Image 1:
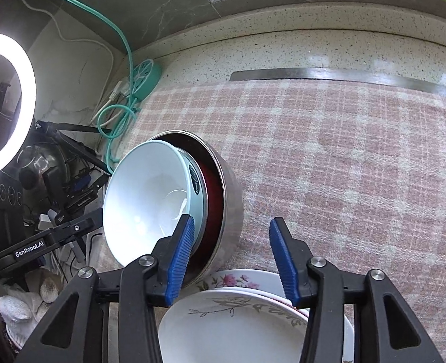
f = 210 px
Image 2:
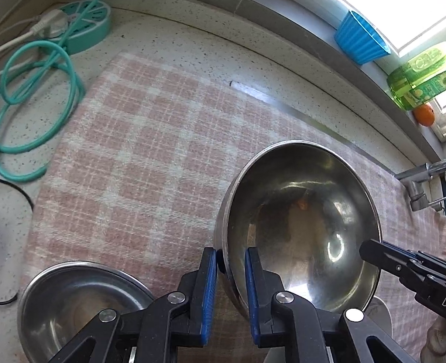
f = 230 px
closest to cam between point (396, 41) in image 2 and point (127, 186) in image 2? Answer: point (127, 186) in image 2
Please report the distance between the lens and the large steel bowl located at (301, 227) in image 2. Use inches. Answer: 6.7 inches
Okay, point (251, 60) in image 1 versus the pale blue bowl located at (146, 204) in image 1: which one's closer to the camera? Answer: the pale blue bowl located at (146, 204) in image 1
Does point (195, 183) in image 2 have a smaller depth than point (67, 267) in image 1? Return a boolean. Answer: true
